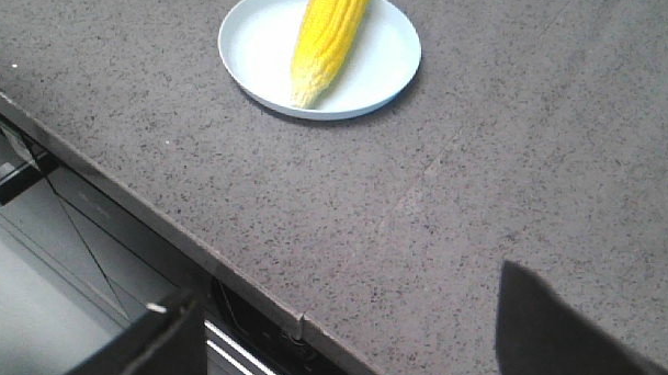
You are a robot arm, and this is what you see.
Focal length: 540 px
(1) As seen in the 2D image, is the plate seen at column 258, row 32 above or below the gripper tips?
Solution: above
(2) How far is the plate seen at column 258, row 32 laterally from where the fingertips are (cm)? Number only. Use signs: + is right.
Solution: -9
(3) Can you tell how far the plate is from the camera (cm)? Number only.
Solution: 51
